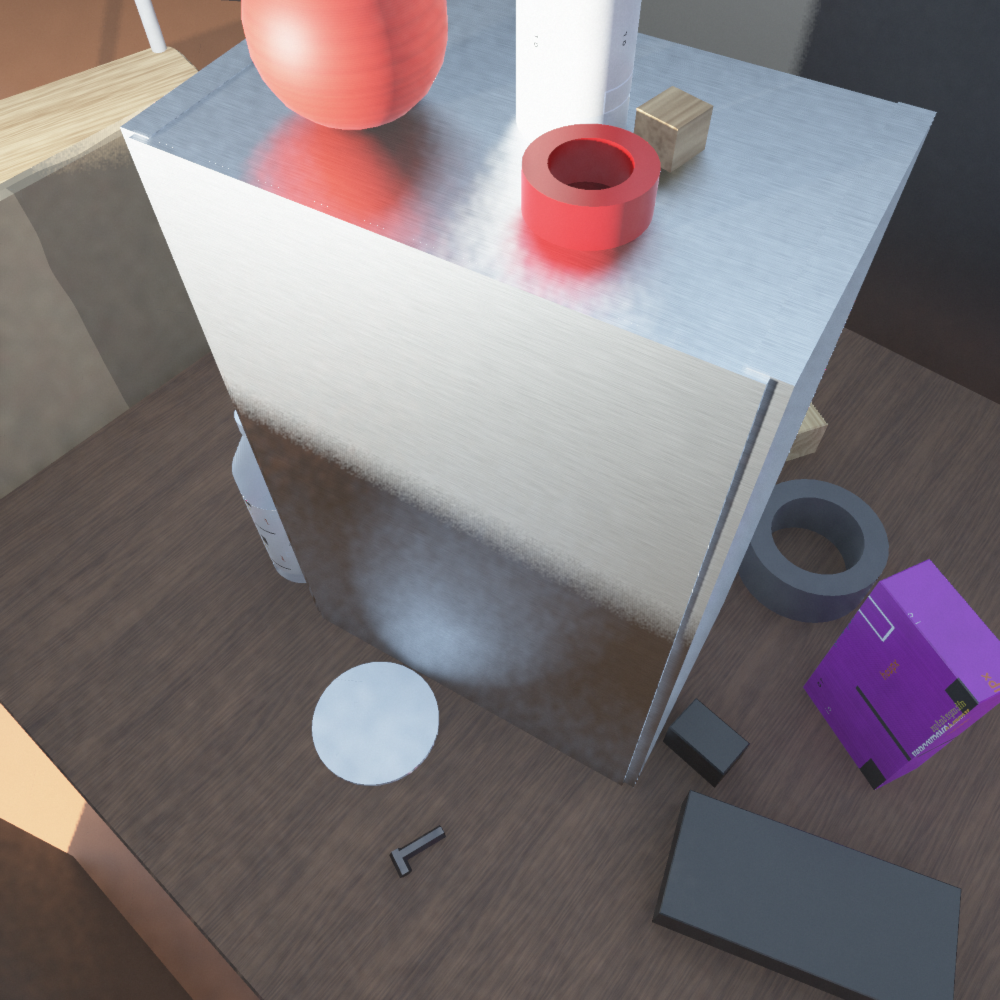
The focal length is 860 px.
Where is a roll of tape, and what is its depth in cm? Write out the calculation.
Position in the image: (589, 163)
Edges: (521, 187), (657, 187)
Apparent size = 657 - 521 = 136 px
Actual size ≈ 4.9 cm
Depth = focal length × actual size / apparent size = 860 × 4.9 / 136 = 31.0 cm
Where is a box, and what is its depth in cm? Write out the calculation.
Position in the image: (808, 906)
Edges: (790, 977), (838, 844)
Apparent size = √((838 - 790)² + (977 - 844)²) = 141 px
Actual size ≈ 9.1 cm
Depth = focal length × actual size / apparent size = 860 × 9.1 / 141 = 55.5 cm
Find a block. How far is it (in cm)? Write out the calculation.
Position in the image: (705, 742)
Edges: (677, 719), (732, 765)
Apparent size = √((732 - 677)² + (765 - 719)²) = 72 px
Actual size ≈ 5.0 cm
Depth = focal length × actual size / apparent size = 860 × 5.0 / 72 = 59.7 cm
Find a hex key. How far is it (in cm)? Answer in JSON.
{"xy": [414, 849], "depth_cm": 61.3}
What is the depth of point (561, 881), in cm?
60.8
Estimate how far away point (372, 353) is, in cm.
38.5
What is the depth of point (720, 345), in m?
0.287
